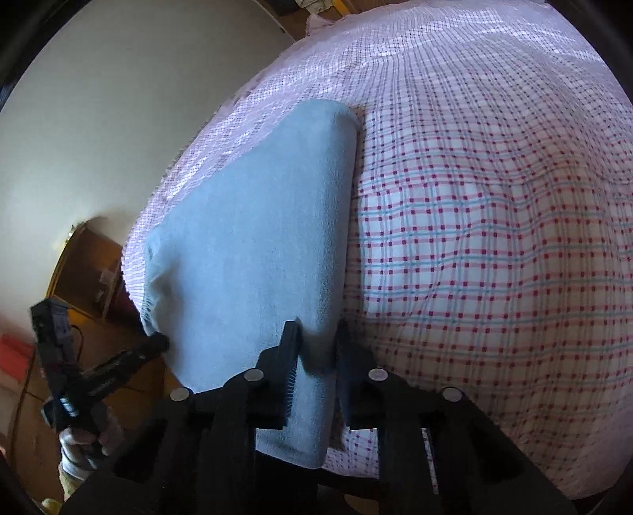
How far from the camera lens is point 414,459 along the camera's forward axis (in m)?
0.04

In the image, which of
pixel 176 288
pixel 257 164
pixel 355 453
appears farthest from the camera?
pixel 176 288

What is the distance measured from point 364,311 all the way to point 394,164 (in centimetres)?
7.4

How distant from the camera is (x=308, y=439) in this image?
0.10m

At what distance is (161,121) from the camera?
4.459ft

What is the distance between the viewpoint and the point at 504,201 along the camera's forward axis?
7.6 centimetres

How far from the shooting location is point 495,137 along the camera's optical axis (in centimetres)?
8.2

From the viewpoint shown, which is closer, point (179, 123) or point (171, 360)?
point (171, 360)

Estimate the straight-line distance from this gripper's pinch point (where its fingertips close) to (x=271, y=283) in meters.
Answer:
0.04

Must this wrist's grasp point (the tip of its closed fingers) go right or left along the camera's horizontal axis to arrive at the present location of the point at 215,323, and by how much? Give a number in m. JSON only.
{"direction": "left", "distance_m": 0.076}

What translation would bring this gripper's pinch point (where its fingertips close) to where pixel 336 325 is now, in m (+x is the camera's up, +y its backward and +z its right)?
(0.009, 0.018, 0.008)

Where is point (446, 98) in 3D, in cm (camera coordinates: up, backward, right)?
(10.2, -10.7, 7.9)

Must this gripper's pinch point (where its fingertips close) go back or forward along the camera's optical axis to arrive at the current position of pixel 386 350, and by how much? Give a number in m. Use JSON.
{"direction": "back", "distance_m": 0.033}

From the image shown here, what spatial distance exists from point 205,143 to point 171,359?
0.44m

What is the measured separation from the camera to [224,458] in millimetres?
40

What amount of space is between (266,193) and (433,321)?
0.418ft

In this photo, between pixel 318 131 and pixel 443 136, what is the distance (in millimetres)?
77

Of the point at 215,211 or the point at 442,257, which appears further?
the point at 215,211

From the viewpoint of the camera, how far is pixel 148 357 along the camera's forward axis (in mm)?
196

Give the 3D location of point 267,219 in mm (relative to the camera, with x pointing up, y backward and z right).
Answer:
(30, -150, -31)

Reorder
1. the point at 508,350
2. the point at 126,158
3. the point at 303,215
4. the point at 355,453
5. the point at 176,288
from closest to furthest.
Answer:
the point at 508,350 < the point at 355,453 < the point at 303,215 < the point at 176,288 < the point at 126,158

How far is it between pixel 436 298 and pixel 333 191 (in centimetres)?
7.5

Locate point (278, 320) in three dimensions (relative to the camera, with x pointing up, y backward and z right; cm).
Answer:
(-2.9, -12.6, -2.0)

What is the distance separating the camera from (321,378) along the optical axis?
4.16 inches

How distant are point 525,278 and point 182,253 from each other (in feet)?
0.86

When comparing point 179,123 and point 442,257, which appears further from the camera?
point 179,123

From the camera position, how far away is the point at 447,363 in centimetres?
7.8
